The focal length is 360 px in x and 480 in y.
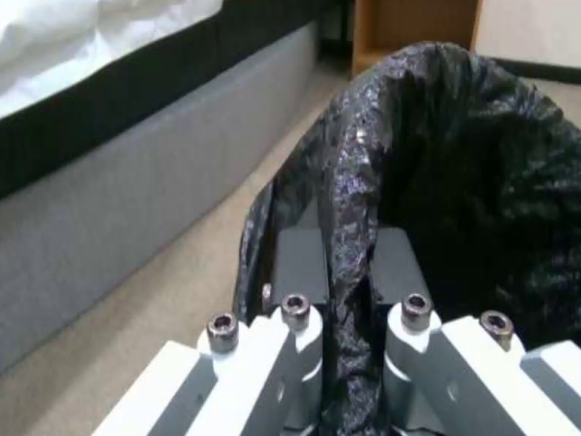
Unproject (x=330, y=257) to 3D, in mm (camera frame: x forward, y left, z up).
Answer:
(106, -12, -9)

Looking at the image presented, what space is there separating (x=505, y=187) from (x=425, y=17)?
1.374 meters

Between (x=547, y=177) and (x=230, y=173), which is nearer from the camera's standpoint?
(x=547, y=177)

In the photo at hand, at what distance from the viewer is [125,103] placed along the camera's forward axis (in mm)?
530

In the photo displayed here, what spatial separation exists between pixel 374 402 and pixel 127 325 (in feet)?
1.746

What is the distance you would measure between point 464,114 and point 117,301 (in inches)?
21.95

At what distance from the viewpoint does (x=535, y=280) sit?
0.202m

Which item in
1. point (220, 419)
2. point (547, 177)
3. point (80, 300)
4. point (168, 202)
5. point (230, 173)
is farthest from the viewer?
point (230, 173)

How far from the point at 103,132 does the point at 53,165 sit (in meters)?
0.075

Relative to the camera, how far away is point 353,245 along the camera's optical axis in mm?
104

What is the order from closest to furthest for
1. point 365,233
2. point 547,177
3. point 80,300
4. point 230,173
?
point 365,233
point 547,177
point 80,300
point 230,173

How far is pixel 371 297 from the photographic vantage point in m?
0.099

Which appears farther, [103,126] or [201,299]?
[201,299]

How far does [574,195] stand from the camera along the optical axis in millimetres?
190

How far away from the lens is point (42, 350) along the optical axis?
1.693ft

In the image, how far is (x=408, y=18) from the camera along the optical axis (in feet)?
4.619

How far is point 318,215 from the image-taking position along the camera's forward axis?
0.130 m

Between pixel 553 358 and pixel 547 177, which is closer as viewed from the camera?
pixel 553 358

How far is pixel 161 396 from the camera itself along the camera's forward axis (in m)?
0.074

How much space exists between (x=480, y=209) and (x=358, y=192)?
4.59 inches

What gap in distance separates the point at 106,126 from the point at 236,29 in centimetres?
33.9

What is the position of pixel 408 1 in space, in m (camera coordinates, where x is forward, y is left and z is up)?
(1.392, -0.458, 0.627)

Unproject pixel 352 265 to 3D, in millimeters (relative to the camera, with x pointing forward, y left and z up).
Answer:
(102, -17, -10)
